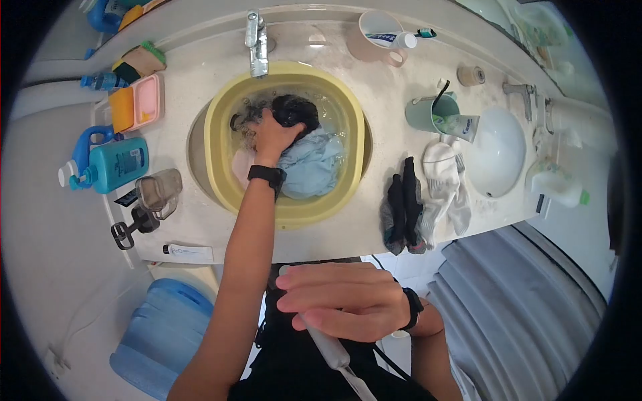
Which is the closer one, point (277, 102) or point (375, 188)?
point (277, 102)

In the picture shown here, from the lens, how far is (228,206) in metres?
0.444

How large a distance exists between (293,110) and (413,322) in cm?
45.1

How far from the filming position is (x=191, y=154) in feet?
1.435

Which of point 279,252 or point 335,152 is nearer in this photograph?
point 335,152

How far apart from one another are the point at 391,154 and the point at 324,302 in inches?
15.34

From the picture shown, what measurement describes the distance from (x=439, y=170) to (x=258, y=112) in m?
0.433

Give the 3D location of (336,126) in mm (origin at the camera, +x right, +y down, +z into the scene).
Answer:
(58, -177, 445)

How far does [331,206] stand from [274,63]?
1.109 feet

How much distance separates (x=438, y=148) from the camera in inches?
15.90

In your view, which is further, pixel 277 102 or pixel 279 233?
pixel 279 233

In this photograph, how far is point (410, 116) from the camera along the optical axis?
382mm

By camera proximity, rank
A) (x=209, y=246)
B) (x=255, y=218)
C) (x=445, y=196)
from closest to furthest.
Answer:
(x=255, y=218) → (x=445, y=196) → (x=209, y=246)

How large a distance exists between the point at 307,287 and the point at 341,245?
0.382 m

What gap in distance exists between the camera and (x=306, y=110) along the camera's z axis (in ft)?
1.383

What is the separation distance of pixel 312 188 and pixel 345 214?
97 millimetres

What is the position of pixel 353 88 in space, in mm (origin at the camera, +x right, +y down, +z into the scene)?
(89, -239, 372)

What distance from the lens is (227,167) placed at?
458 millimetres

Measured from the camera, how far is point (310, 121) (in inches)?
17.09

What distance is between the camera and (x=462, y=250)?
1245mm

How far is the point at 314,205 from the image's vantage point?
0.488 meters

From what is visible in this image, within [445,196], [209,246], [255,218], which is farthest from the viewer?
[209,246]

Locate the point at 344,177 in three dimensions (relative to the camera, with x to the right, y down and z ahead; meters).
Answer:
(0.080, -0.062, 0.475)
